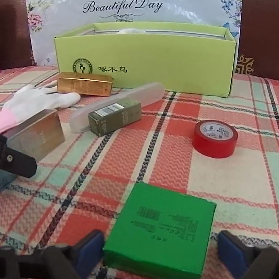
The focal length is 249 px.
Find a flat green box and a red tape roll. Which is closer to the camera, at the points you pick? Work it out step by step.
Flat green box: pixel (162, 232), depth ≈ 13.6 cm
Red tape roll: pixel (215, 139), depth ≈ 23.8 cm
Depths: 13.6 < 23.8
Closer to the camera: flat green box
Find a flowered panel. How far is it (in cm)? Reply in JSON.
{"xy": [126, 5], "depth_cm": 41.6}
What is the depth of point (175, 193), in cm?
15.9
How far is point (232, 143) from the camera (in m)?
0.240
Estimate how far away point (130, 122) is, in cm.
28.4
